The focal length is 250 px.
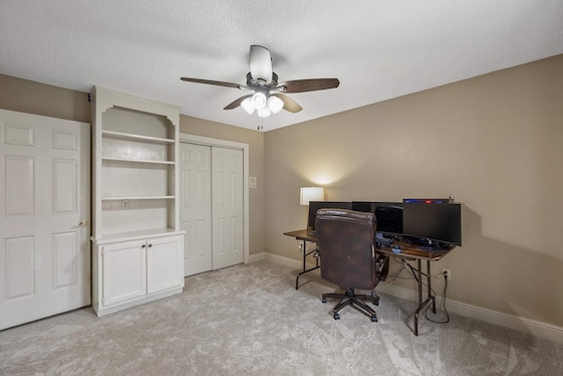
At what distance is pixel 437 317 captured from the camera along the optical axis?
2467mm

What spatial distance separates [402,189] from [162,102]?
3.11 metres

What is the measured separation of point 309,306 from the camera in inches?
107

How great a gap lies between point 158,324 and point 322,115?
327 cm

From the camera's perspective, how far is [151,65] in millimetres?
2219

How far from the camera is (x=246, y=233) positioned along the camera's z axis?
4346mm

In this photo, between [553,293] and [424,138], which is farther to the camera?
[424,138]

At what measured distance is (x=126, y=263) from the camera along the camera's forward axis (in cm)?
270

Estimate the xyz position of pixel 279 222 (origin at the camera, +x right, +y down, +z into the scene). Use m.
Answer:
(-0.03, 0.62, 4.36)

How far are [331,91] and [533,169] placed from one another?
6.50ft

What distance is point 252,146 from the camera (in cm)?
449

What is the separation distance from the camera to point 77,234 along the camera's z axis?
2637mm

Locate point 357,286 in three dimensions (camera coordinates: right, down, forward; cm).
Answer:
(73, 94, 235)

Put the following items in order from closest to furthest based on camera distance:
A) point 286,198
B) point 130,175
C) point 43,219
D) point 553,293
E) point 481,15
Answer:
point 481,15 < point 553,293 < point 43,219 < point 130,175 < point 286,198

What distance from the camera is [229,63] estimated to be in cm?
217

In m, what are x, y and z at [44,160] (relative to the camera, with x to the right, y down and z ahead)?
(-2.36, -0.27, 2.46)

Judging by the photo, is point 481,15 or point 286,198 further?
point 286,198

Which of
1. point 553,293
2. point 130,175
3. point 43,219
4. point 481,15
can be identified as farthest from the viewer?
point 130,175

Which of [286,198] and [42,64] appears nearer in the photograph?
[42,64]

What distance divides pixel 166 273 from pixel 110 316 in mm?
637

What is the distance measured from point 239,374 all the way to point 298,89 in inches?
84.5

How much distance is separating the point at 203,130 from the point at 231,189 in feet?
3.48

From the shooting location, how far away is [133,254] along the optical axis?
9.02 feet
